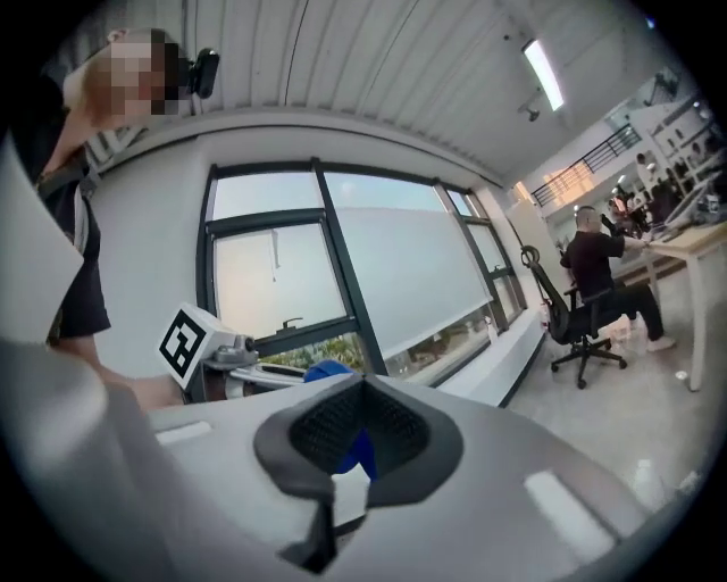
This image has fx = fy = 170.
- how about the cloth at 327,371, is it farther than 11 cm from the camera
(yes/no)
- Yes
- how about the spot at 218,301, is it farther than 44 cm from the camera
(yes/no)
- Yes
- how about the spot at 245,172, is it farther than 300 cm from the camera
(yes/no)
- No
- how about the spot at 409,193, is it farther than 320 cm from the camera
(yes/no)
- No
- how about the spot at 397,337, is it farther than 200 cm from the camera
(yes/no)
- No
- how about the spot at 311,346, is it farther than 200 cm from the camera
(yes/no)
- No
